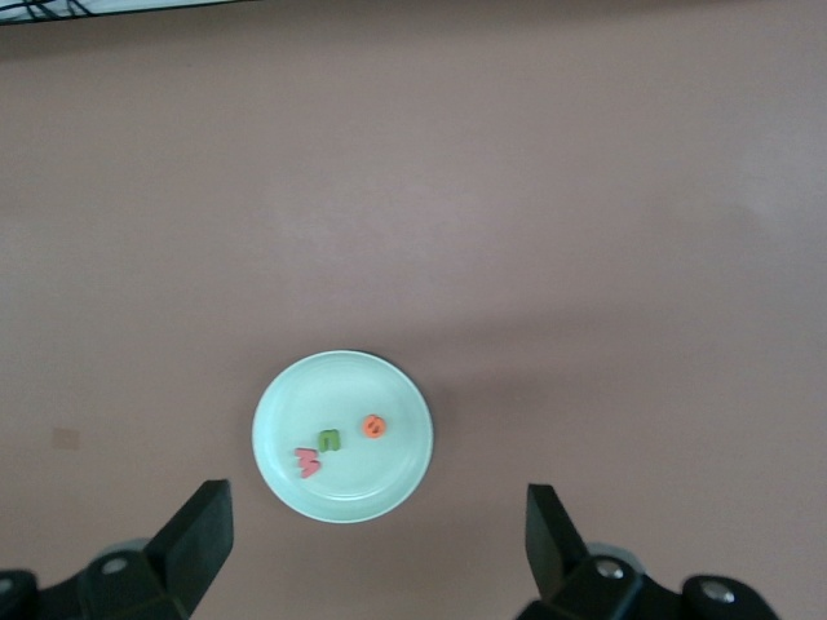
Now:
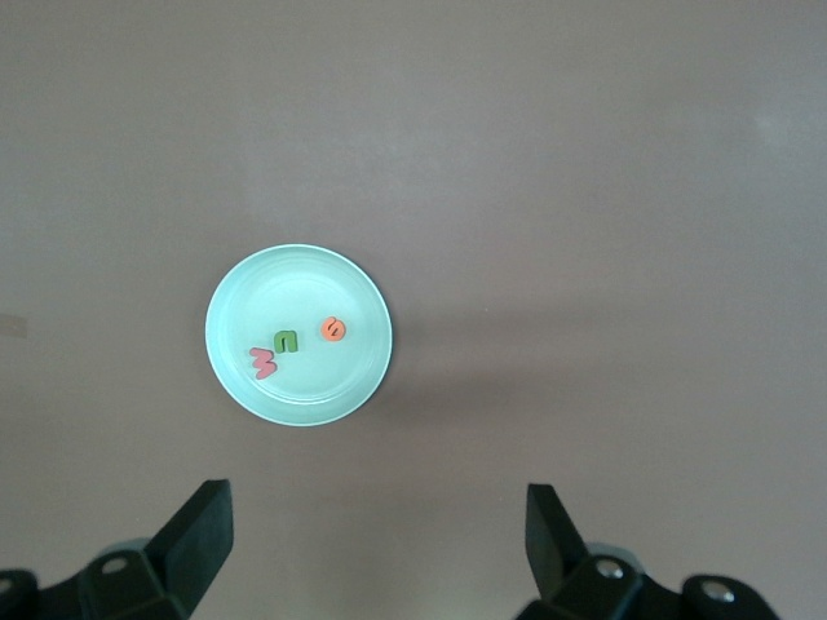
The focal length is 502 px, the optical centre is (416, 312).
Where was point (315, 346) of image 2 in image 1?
[357, 443]
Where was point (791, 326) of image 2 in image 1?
[809, 395]
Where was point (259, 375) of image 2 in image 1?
[303, 474]
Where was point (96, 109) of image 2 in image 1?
[144, 234]
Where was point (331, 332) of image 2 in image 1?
[372, 429]
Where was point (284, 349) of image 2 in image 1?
[328, 448]
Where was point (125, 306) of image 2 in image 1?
[173, 415]
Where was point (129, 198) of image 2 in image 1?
[176, 313]
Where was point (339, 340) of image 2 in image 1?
[380, 436]
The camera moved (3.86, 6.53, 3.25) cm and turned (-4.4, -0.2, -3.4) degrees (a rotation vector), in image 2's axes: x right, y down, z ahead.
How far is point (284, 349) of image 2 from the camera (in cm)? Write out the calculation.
Same point in image 1: (328, 448)
Lens distortion: small
Without the rotation = (328, 448) rotated by (4.4, 0.2, 3.4) degrees = (325, 402)
Disparity in y = 402 - 349 = 53 px
Pixels from centre = 402 - 312 = 90 px
Depth = (focal length * move down - pixels from centre * move ahead) / disparity = (502 * 6.53 - 90 * 3.25) / 53 = (3278.06 - 292.5) / 53 = 2985.56 / 53 = 56.3 cm
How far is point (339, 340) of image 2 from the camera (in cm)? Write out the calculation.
Same point in image 1: (380, 436)
Lens distortion: small
Without the rotation = (380, 436) rotated by (4.4, 0.2, 3.4) degrees = (376, 394)
Disparity in y = 394 - 340 = 54 px
Pixels from centre = 394 - 312 = 82 px
Depth = (focal length * move down - pixels from centre * move ahead) / disparity = (502 * 6.53 - 82 * 3.25) / 54 = (3278.06 - 266.5) / 54 = 3011.56 / 54 = 55.8 cm
